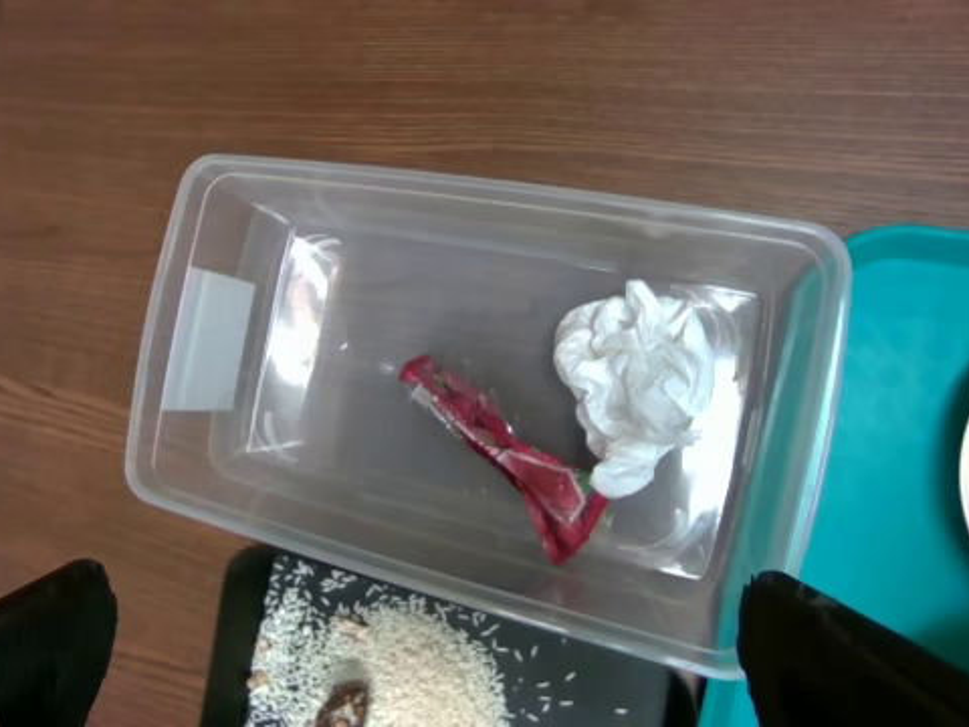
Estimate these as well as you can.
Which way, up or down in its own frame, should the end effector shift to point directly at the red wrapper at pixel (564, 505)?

You'd move down.

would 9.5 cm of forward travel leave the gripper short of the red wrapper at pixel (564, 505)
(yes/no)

yes

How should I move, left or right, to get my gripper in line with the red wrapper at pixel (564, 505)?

The answer is right.

